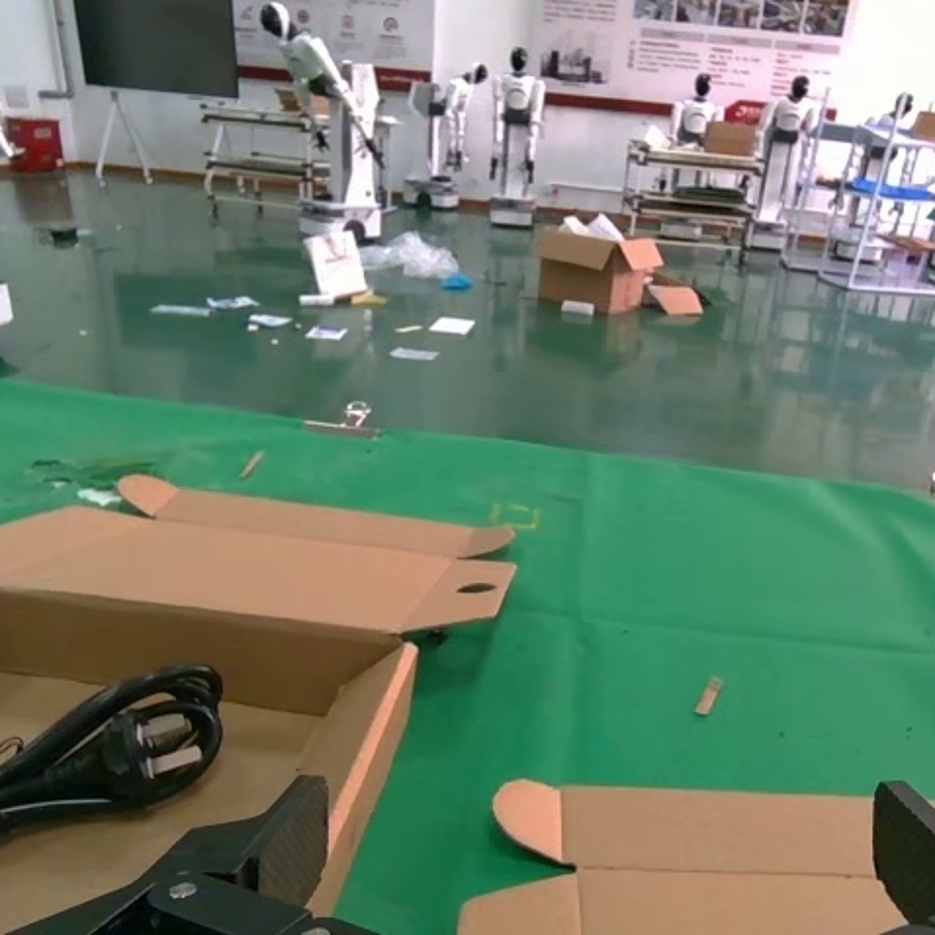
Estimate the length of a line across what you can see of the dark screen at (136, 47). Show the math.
Physical size ≈ 109.5 cm
Opposite edges: (81, 47), (235, 47)
Size in pixels = 235 − 81 = 154 px
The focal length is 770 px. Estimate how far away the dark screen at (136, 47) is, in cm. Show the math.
Distance = focal length × physical size / size in pixels = 770 × 109.5 / 154 = 547.5 cm
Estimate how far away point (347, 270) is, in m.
3.984
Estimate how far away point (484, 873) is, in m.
0.330
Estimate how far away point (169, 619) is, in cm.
39.5
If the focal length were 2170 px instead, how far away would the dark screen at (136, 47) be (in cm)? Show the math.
Distance = focal length × physical size / size in pixels = 2170 × 109.5 / 154 = 1543.0 cm
